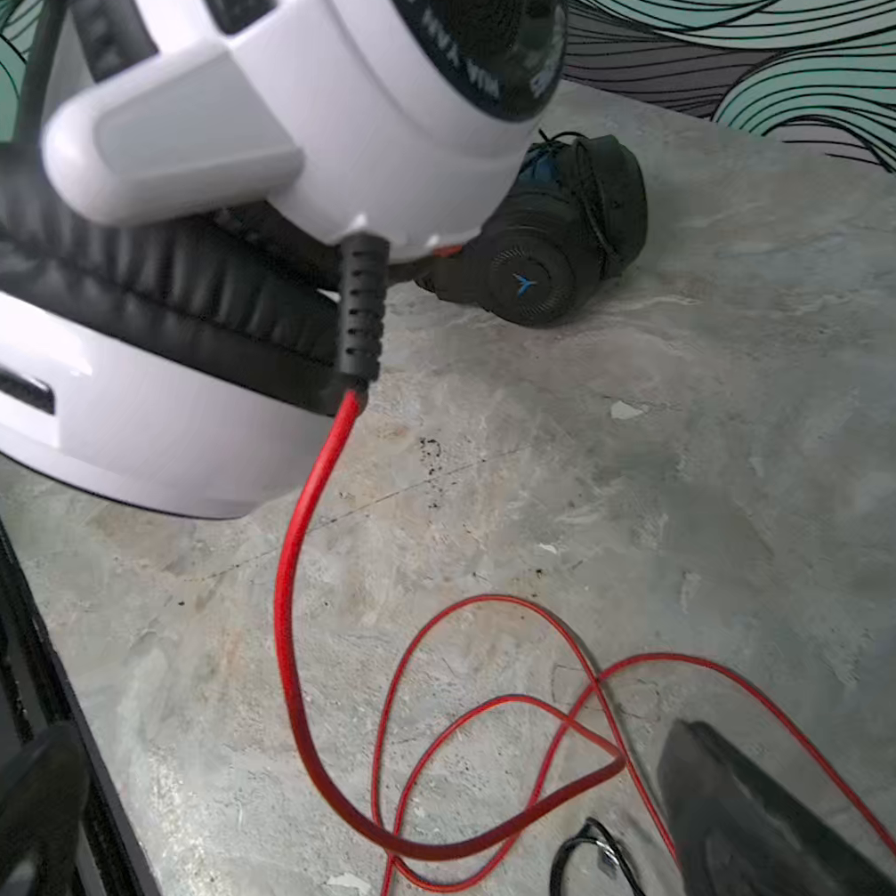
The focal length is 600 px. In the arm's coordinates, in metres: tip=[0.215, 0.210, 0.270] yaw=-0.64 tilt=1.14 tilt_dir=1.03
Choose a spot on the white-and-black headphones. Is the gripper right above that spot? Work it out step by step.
White-and-black headphones: pixel (321, 36)
Where the gripper would land: (480, 865)
Offset right in the image ≈ 0.007 m, ignoring height (the point only appears left of the landing spot because of the viewpoint)
Offset up in the image ≈ 0.081 m
Image right, in the arm's axes = (cos(yaw), sin(yaw)) = (cos(-0.64), sin(-0.64)) = (0.802, -0.597)
Image up, in the arm's axes = (-sin(yaw), cos(yaw)) = (0.597, 0.802)
Move = offset right * image right + offset up * image up = 0.007 * (0.802, -0.597) + 0.081 * (0.597, 0.802) = (0.054, 0.061) m
Goal = tip + move = (0.215, 0.210) + (0.054, 0.061) = (0.269, 0.271) m
Distance to move = sqrt(0.054^2 + 0.061^2) = 0.081 m
Lined up (within 0.02 m)? 0.081 >= 0.02, so no
